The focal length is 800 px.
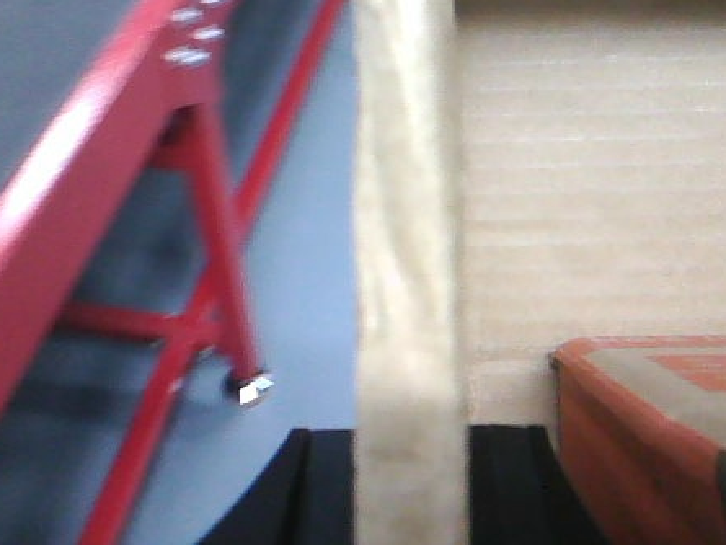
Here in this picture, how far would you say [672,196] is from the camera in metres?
0.246

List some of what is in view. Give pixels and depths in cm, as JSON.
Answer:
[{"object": "orange printed box", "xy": [682, 447], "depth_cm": 14.4}]

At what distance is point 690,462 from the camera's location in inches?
5.51

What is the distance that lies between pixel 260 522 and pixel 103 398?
105.0cm

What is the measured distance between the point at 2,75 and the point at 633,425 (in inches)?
24.08

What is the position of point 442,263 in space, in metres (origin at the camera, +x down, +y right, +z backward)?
(-0.001, 0.008, -0.083)

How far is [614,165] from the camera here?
0.246 m

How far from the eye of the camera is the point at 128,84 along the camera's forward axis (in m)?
0.700

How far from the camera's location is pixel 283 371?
3.552ft

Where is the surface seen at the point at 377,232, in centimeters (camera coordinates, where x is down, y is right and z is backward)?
(-0.4, 0.2, -8.4)

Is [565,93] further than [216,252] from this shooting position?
No

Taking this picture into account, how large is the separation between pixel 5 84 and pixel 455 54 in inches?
19.90

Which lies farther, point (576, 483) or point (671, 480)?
point (576, 483)

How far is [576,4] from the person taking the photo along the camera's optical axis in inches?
9.66

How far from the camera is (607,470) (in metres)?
0.194

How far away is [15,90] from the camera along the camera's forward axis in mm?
645

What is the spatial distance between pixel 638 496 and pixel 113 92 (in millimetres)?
608

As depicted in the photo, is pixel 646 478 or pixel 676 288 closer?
pixel 646 478
